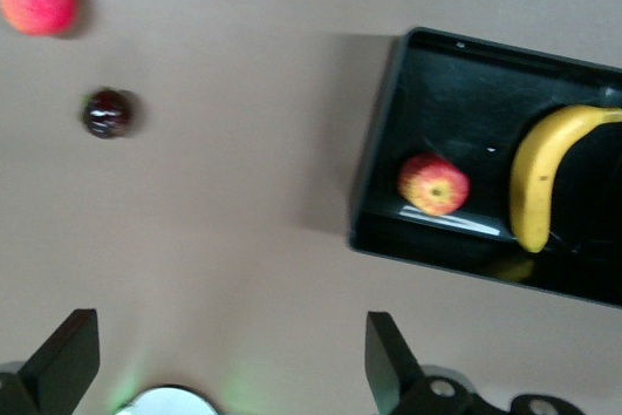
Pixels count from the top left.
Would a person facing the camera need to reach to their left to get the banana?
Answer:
yes
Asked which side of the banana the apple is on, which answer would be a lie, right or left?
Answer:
right
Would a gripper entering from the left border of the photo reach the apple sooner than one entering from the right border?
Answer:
no
